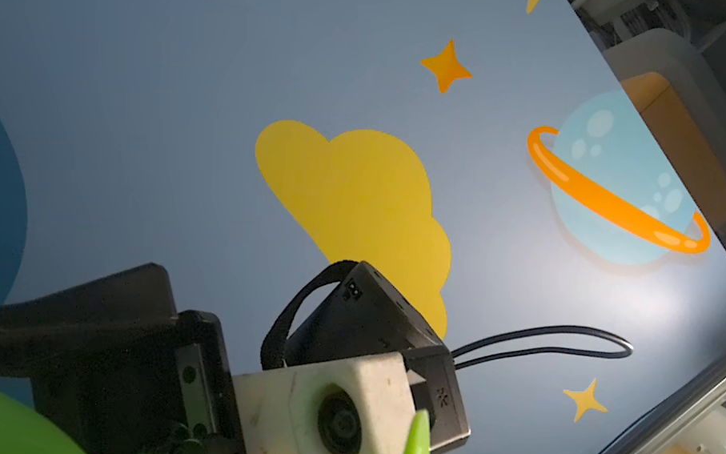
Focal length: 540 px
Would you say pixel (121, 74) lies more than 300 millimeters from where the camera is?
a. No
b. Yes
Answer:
b
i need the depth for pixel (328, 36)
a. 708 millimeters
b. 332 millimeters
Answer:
a
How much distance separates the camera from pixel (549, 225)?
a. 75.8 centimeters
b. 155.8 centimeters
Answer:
a
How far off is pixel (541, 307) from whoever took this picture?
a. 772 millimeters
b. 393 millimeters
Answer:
a
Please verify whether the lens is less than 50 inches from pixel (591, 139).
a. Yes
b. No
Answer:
a
